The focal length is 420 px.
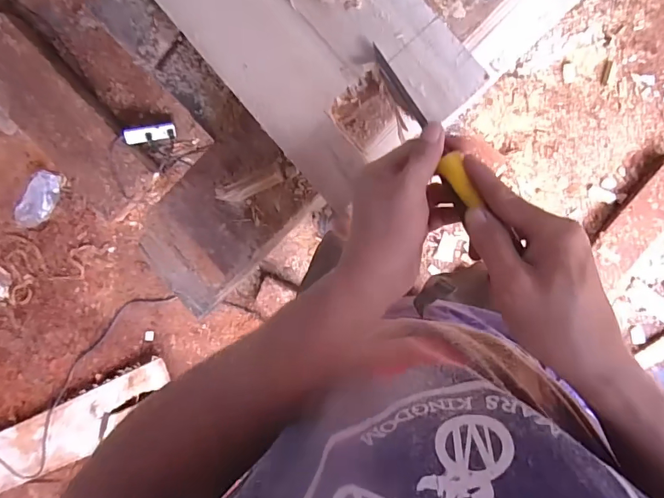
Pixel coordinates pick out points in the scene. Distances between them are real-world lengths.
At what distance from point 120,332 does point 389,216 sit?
1.390 meters

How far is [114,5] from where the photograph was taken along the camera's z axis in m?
0.511

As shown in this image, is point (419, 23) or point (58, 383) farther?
point (58, 383)

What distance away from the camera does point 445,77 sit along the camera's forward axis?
1.129 feet

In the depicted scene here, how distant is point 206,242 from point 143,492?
26.2cm

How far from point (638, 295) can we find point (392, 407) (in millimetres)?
1187

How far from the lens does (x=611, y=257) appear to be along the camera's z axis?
1.085 meters

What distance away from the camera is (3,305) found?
1.563 metres

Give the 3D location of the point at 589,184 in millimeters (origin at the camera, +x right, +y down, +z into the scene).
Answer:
(729, -185, 1148)

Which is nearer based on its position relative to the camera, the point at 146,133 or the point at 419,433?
the point at 419,433

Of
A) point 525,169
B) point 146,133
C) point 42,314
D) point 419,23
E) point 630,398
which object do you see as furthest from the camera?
point 42,314

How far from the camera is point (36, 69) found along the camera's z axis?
4.436 feet

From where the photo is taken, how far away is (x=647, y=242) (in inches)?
42.89

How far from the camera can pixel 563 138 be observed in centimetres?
114.4

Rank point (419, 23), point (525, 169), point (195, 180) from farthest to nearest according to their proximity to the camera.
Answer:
1. point (525, 169)
2. point (195, 180)
3. point (419, 23)

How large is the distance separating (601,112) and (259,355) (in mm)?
1234

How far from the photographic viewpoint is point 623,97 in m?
1.110

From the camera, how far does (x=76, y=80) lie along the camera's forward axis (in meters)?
1.392

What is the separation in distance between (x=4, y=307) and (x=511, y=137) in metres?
1.777

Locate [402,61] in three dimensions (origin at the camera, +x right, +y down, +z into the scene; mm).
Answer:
(60, -161, 350)

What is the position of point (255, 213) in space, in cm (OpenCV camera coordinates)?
(-8.3, -4.0, 46.7)

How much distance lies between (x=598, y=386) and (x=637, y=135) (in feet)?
3.886
